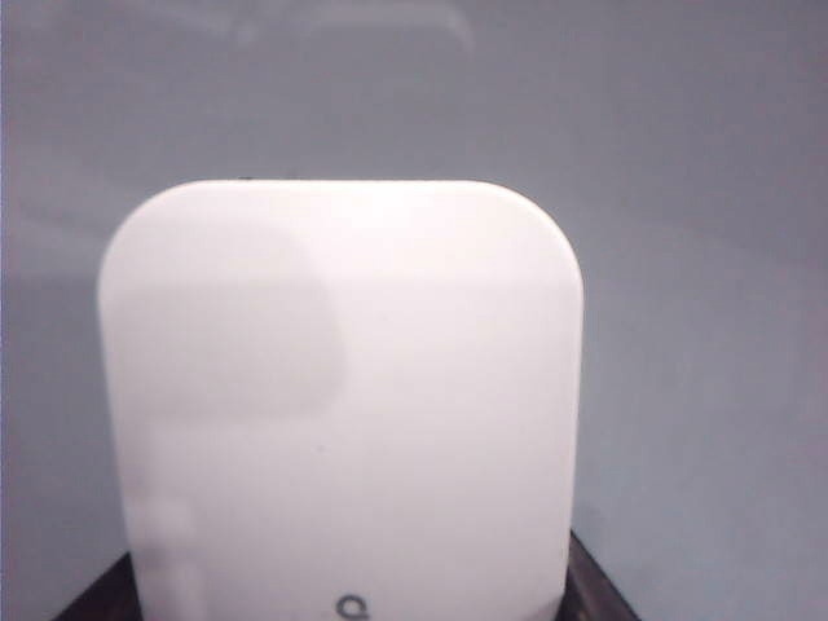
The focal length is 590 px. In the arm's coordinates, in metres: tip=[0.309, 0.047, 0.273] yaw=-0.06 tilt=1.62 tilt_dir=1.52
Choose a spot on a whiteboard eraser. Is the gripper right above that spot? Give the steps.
Whiteboard eraser: pixel (343, 403)
Where the gripper would land: (366, 537)
Error right in the picture ≈ -0.010 m
Error up in the picture ≈ -0.006 m (measured in the arm's xy plane; from this camera angle, the point appears above the landing spot)
Picture right, in the arm's axes = (cos(yaw), sin(yaw)) = (cos(-0.06), sin(-0.06)) = (0.998, -0.060)
Picture up, in the arm's axes = (-sin(yaw), cos(yaw)) = (0.060, 0.998)
Move = error right × picture right + error up × picture up = -0.010 × (0.998, -0.060) + (-0.006) × (0.060, 0.998) = (-0.010, -0.005) m
Goal = tip + move = (0.309, 0.047) + (-0.010, -0.005) = (0.299, 0.042) m
Length of the move = √((-0.010)² + (-0.005)²) = 0.011 m
Lined up (within 0.02 m)? 0.011 < 0.02, so yes
